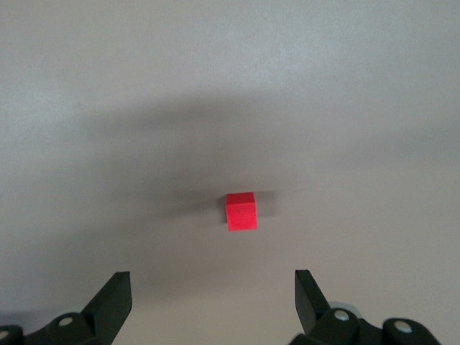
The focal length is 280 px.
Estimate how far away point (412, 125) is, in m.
0.329
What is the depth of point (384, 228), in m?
0.373
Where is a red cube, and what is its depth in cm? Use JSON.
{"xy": [240, 204], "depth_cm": 32.9}
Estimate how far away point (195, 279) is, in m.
0.400
